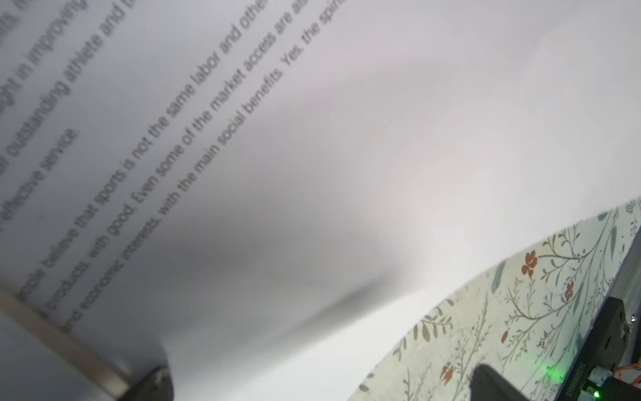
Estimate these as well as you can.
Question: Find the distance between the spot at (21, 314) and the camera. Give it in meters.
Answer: 0.075 meters.

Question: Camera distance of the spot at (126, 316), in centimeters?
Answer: 8.7 centimeters.

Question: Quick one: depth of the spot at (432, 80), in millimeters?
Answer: 94 millimeters.

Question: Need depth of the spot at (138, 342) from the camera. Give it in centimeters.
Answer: 8.9 centimeters.

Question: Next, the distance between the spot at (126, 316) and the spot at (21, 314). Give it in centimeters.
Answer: 2.2 centimeters.

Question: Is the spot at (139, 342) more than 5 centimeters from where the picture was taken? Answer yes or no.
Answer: Yes.

